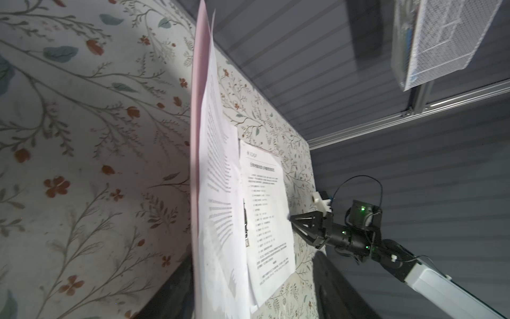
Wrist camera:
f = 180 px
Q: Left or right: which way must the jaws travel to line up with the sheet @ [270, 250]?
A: Right.
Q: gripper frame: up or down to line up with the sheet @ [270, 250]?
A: Down.
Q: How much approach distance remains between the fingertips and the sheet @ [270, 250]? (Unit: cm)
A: 21.4 centimeters.
